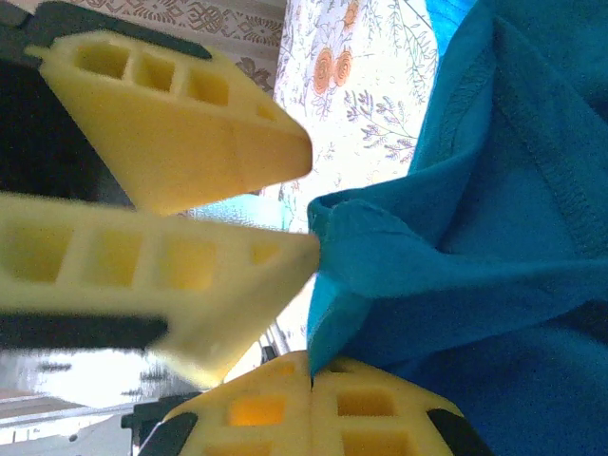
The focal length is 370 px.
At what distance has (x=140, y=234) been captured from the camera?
0.062 m

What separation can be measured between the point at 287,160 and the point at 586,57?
10.4cm

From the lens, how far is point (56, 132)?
90mm

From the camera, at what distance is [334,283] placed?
0.082 m

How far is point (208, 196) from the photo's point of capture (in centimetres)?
11.4

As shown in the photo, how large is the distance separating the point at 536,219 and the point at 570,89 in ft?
0.145

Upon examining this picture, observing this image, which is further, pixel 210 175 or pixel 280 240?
pixel 210 175

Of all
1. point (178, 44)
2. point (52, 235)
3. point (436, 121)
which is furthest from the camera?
point (436, 121)

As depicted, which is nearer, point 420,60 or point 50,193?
point 50,193

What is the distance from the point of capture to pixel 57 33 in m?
0.082

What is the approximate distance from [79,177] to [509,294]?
0.124m

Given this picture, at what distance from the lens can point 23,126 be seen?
0.288 ft

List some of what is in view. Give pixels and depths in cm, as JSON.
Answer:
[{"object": "cloth", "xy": [446, 275], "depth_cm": 8.6}]

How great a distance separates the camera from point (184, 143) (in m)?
0.094

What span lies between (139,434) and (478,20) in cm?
37.2

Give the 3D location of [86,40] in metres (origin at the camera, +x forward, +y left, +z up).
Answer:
(0.084, 0.050, 0.043)

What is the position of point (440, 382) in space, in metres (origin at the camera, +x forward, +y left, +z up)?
(0.111, -0.040, -0.046)

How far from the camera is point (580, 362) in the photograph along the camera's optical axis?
10.0cm
